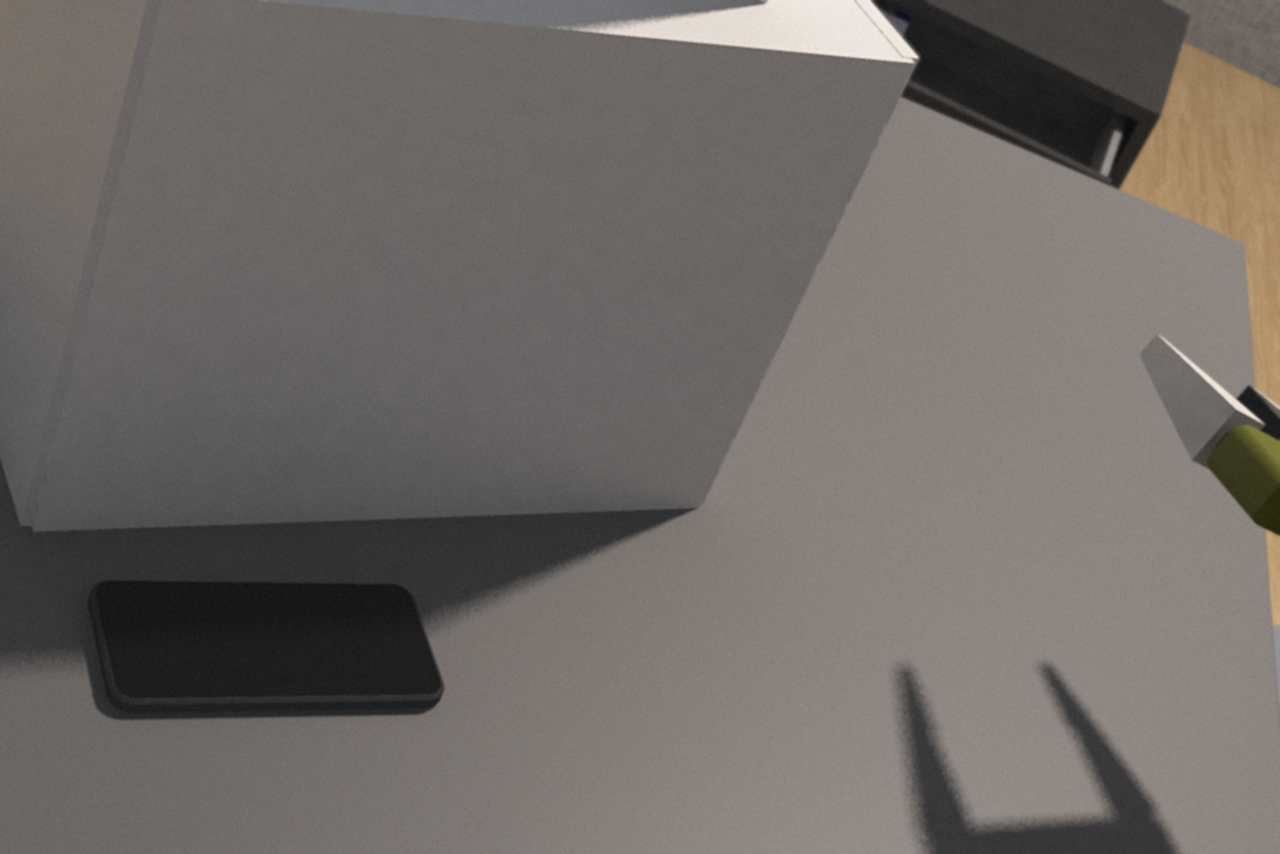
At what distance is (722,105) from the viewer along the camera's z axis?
92.6 cm

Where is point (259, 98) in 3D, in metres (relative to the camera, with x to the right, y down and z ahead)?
(-0.145, -0.125, 0.828)

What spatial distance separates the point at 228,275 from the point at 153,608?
0.478 feet

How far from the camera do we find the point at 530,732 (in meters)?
0.944

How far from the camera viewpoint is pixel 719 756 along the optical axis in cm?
97.3

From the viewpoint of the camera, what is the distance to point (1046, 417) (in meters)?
1.294

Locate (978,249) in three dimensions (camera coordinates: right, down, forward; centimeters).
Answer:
(22.2, -11.6, 142.6)

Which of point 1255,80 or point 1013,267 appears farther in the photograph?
point 1255,80

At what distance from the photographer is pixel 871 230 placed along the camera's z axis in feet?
4.580

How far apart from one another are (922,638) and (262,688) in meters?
0.353

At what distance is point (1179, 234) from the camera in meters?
1.548

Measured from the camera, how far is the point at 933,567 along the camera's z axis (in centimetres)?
113.9

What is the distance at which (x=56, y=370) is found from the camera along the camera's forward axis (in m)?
0.886

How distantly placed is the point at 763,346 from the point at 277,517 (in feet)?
0.800

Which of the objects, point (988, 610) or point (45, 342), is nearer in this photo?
point (45, 342)

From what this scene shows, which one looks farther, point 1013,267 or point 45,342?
point 1013,267

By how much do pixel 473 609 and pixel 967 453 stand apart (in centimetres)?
36.3

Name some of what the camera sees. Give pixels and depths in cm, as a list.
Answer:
- phone [261, 646]: 91.6 cm
